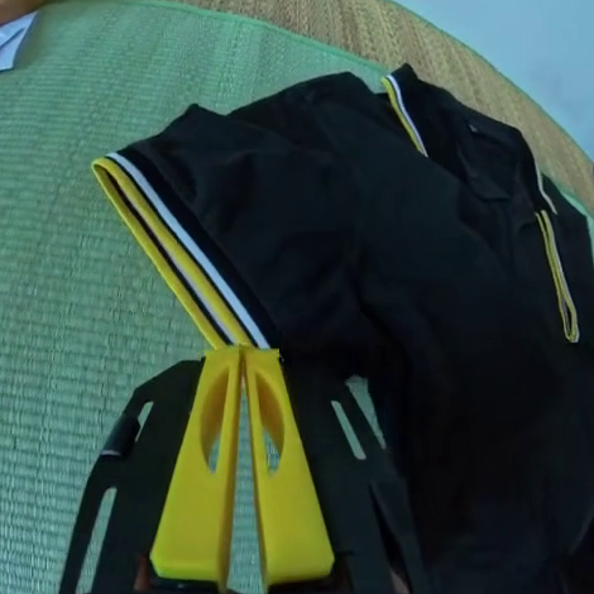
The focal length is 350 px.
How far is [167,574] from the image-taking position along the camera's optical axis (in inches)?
1.96

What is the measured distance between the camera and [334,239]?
25.0cm

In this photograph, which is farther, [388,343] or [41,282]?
[388,343]

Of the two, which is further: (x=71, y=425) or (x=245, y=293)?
(x=245, y=293)

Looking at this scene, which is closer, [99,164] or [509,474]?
[99,164]

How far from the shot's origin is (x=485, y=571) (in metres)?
0.222

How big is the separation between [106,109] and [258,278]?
0.181 m

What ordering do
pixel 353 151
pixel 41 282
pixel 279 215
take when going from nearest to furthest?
1. pixel 41 282
2. pixel 279 215
3. pixel 353 151

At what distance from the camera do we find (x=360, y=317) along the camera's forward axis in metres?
0.240

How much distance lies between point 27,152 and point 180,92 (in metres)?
0.129

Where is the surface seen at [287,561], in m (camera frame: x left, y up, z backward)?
(0.000, -0.049, -0.055)

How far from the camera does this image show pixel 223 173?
22.6 cm

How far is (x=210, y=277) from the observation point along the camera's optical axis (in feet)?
0.676

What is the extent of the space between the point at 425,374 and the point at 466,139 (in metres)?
0.293

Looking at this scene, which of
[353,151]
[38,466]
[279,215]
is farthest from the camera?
[353,151]

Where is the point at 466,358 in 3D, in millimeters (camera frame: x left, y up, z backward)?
(-144, -46, -281)

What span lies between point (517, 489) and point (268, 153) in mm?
351

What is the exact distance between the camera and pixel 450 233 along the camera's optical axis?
0.313 metres

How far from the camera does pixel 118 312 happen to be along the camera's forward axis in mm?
189

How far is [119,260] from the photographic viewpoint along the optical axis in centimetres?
19.9

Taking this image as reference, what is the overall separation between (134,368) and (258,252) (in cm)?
10.2

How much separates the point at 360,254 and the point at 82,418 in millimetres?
212

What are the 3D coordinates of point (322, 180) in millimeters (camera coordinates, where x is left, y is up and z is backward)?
(-20, 87, -262)
